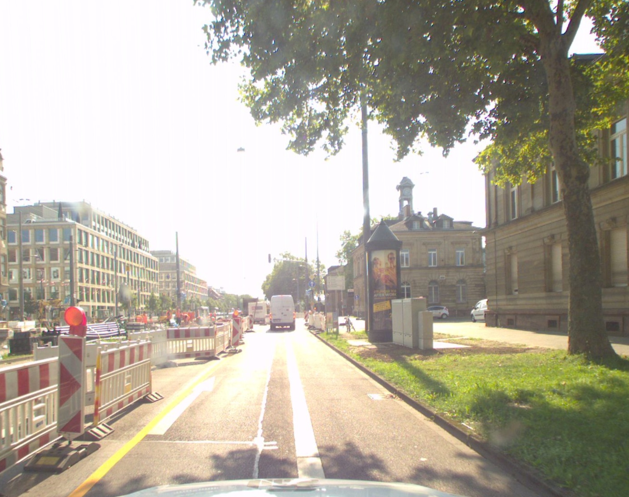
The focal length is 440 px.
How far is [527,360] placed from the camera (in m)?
9.67

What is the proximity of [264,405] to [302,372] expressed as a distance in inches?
149

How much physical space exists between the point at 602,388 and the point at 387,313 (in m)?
12.5

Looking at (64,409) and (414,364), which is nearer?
(64,409)

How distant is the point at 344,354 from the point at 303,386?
5792mm

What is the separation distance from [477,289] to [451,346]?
4360cm

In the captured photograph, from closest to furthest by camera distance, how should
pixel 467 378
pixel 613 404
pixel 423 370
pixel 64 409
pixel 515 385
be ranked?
pixel 64 409
pixel 613 404
pixel 515 385
pixel 467 378
pixel 423 370

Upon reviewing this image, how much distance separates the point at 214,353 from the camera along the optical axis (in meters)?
13.6

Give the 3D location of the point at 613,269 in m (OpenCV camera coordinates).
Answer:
(10.94, 0.90, 17.21)

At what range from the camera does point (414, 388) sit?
7456 millimetres

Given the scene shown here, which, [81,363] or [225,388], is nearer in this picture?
[81,363]

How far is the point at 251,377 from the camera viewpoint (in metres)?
9.68

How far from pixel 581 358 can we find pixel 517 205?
16345mm

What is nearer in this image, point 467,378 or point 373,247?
point 467,378

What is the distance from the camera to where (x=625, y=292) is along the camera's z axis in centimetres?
1616

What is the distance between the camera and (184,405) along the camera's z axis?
258 inches

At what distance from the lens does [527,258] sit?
22.3 meters

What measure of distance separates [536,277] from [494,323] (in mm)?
4515

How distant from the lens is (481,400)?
6165 millimetres

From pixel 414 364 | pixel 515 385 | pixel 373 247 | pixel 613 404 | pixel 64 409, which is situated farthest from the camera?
pixel 373 247

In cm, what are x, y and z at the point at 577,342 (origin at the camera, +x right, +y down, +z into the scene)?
(554, 201, 962)

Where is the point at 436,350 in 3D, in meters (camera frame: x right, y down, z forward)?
(3.57, 3.02, 13.10)

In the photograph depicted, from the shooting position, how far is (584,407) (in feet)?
18.6
